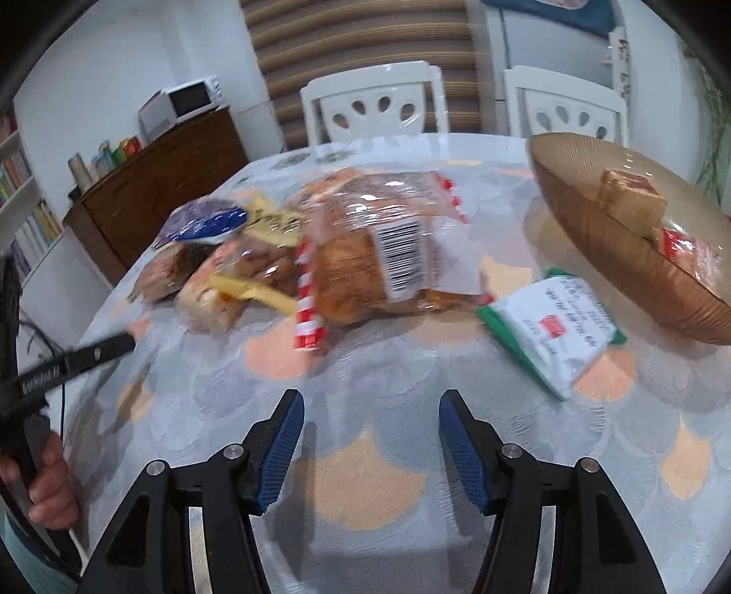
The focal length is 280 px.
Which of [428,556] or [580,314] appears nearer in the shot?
[428,556]

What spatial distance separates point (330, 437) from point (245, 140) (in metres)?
2.017

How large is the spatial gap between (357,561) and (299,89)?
194.1cm

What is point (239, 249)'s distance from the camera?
0.173 meters

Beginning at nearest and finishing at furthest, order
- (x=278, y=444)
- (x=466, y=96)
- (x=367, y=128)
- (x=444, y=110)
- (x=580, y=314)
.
(x=278, y=444), (x=580, y=314), (x=444, y=110), (x=367, y=128), (x=466, y=96)

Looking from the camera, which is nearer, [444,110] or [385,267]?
[385,267]

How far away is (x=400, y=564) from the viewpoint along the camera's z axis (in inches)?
3.26

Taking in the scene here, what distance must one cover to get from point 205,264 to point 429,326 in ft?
0.583

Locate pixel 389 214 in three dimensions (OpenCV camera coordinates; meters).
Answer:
(0.011, -0.055, 0.135)

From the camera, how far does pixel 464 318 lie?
156 mm

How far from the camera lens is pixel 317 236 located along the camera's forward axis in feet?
0.460

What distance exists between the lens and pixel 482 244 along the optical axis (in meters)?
0.194

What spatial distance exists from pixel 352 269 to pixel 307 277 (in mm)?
29

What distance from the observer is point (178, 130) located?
0.928 meters

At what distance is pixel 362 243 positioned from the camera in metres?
0.136

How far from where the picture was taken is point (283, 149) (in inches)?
61.73

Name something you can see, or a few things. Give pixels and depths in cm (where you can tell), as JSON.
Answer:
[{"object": "brown bowl", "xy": [607, 255]}, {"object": "microwave", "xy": [187, 100]}, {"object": "patterned tablecloth", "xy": [365, 479], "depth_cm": 11.1}, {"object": "boxed snack", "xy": [632, 201]}, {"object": "red packet", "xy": [685, 246]}, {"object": "wooden cabinet", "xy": [155, 182], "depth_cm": 89.9}]

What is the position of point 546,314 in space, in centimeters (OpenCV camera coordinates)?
(9.0, -0.5, 12.2)
